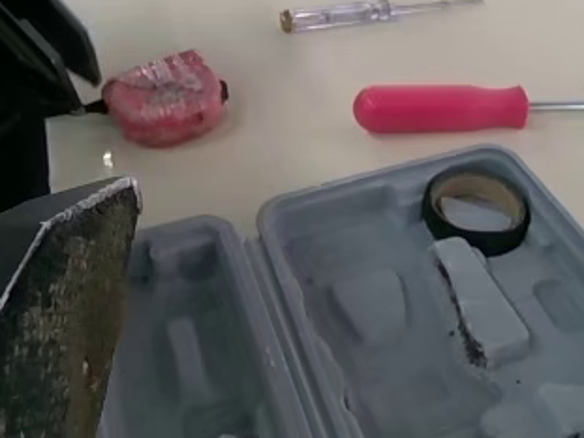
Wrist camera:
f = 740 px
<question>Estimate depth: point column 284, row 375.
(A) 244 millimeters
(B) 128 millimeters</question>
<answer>A</answer>
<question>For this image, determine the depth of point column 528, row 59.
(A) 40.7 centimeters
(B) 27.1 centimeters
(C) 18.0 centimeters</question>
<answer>A</answer>
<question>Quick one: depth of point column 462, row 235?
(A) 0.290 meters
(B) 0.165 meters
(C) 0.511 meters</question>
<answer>A</answer>
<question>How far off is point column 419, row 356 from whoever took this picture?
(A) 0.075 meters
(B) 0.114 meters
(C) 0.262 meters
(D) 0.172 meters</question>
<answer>C</answer>
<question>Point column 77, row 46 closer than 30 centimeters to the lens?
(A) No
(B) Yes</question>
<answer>A</answer>
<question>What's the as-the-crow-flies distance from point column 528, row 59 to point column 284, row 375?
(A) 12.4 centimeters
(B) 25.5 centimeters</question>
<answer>B</answer>
